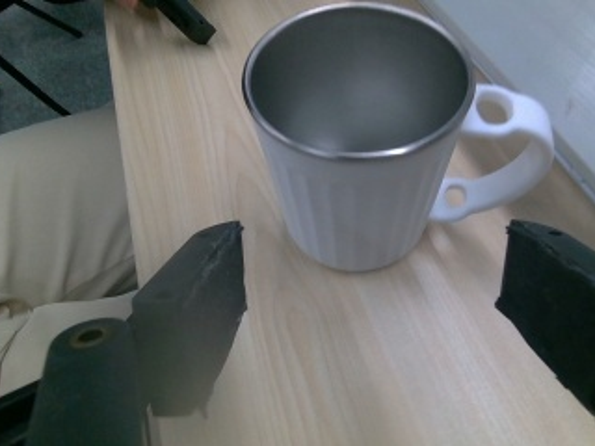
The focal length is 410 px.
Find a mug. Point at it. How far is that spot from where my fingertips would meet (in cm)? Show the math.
Where the fingertips would meet: pixel (369, 246), depth ≈ 11.2 cm
Mug: pixel (363, 95), depth ≈ 19.2 cm
Ahead = object depth - fingertip depth = 19.2 - 11.2 = 8.0 cm
Right of the fingertips ≈ 0.3 cm
Down from the fingertips ≈ -6.7 cm
Total distance = sqrt(ahead^2 + right^2 + down^2) = sqrt(8.0^2 + 0.3^2 + (-6.7)^2) = 10.4 cm
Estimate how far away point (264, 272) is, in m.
0.218
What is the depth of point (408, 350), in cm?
19.5
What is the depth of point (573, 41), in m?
0.283
